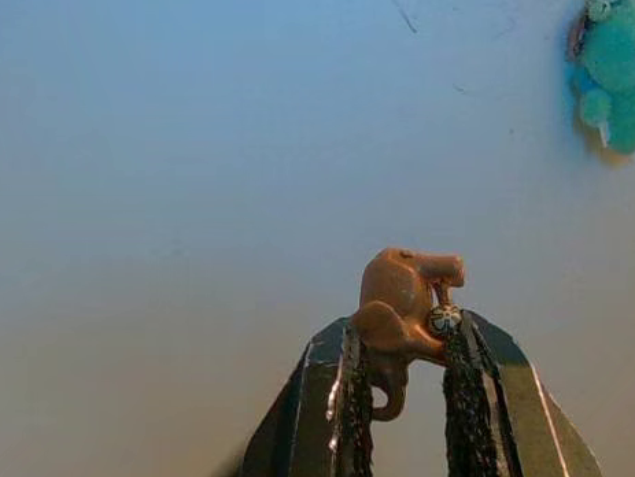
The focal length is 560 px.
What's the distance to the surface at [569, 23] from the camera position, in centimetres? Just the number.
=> 32.3
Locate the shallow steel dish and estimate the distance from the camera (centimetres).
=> can't see any shallow steel dish
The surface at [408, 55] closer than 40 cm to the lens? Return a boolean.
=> true
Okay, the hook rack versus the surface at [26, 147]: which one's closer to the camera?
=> hook rack not visible
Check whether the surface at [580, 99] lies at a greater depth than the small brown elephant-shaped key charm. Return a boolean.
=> true
